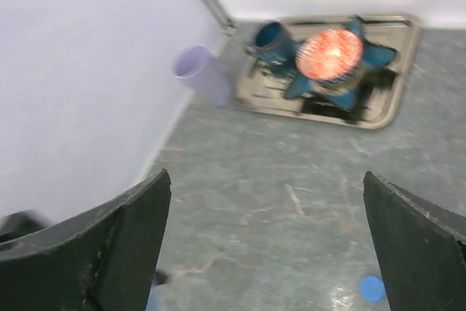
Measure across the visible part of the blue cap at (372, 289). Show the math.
True size ≈ 3.1 cm
Edge pixels: (372, 276), (372, 301)
Size in pixels = 301 − 276 = 25 px
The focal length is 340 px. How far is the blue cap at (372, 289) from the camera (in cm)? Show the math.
Depth = focal length × true size / size in pixels = 340 × 3.1 / 25 = 42.2 cm
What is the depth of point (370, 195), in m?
0.14
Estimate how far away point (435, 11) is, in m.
0.63
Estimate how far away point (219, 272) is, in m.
0.57
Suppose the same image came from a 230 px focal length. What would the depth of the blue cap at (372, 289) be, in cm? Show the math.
Depth = focal length × true size / size in pixels = 230 × 3.1 / 25 = 28.5 cm
